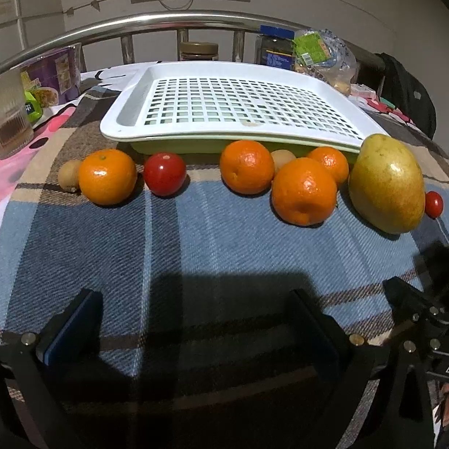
Tell which is farther away: the white perforated tray or the red tomato located at [164, 170].
the white perforated tray
Depth comparison between the purple box and the large yellow pear: which is farther?
the purple box
Width of the red tomato located at [164, 170] please. Round it.
around 3 centimeters
